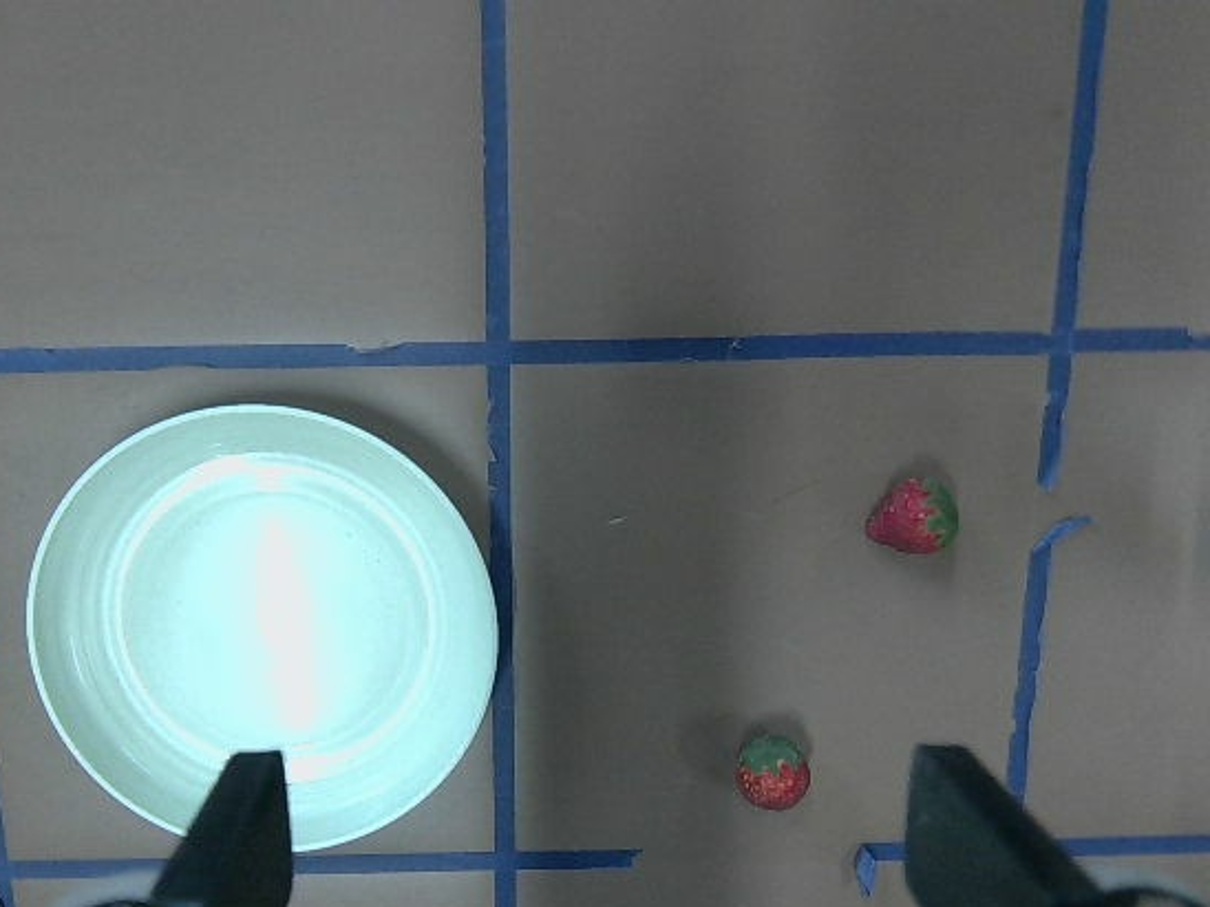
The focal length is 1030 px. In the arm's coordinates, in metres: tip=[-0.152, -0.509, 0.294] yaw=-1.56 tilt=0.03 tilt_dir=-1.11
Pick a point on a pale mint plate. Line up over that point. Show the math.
Pale mint plate: pixel (255, 583)
Where the gripper would land: (543, 486)
Error right in the picture ≈ -0.125 m
Error up in the picture ≈ -0.041 m
Picture right, in the arm's axes = (cos(yaw), sin(yaw)) = (cos(-1.56), sin(-1.56)) = (0.011, -1.000)
Picture up, in the arm's axes = (-sin(yaw), cos(yaw)) = (1.000, 0.011)
Move = error right × picture right + error up × picture up = -0.125 × (0.011, -1.000) + (-0.041) × (1.000, 0.011) = (-0.042, 0.125) m
Target = tip + move = (-0.152, -0.509) + (-0.042, 0.125) = (-0.194, -0.384) m
Distance to move = √((-0.042)² + 0.125²) = 0.132 m
Already lined up (within 0.02 m)? 0.132 ≥ 0.02, so no
